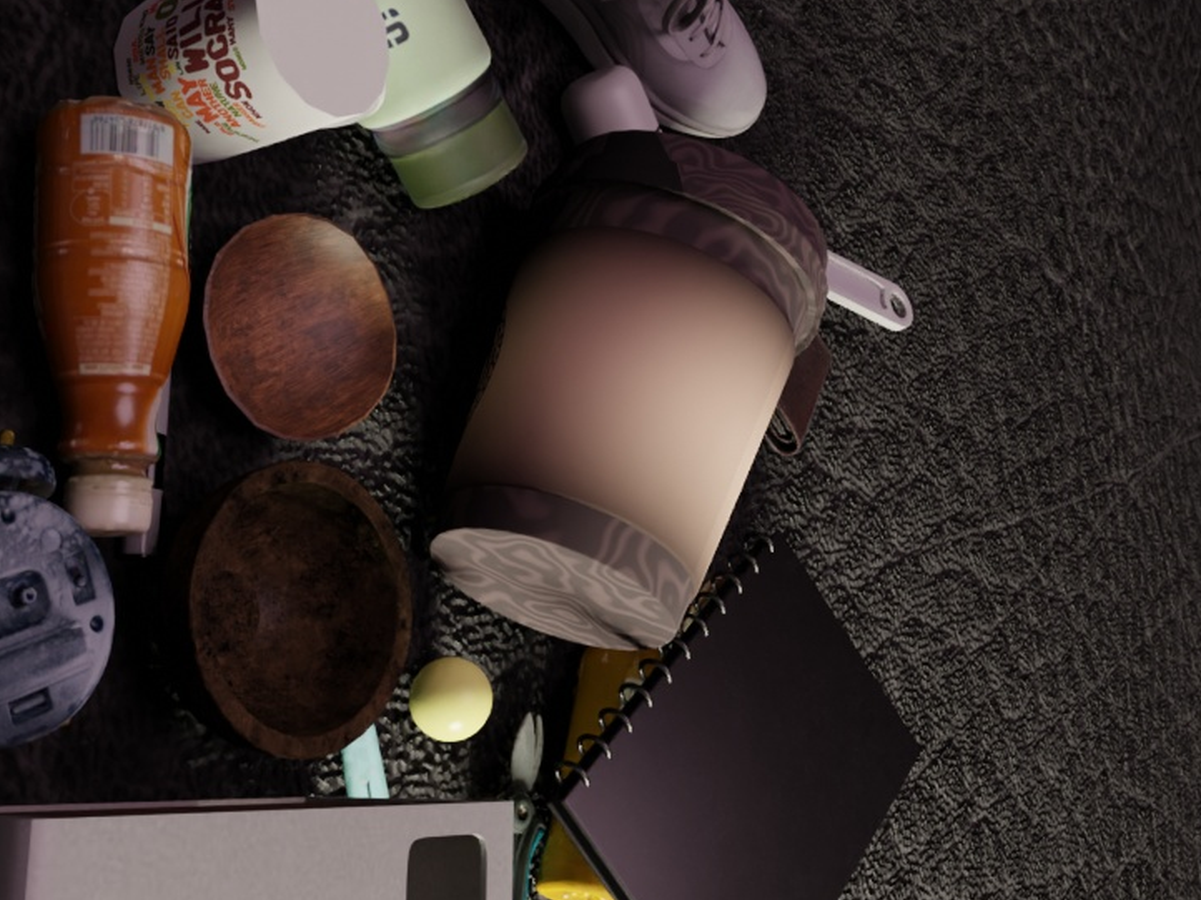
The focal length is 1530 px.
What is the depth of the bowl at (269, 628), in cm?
63.9
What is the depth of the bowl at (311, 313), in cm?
69.2
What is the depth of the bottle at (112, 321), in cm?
59.4
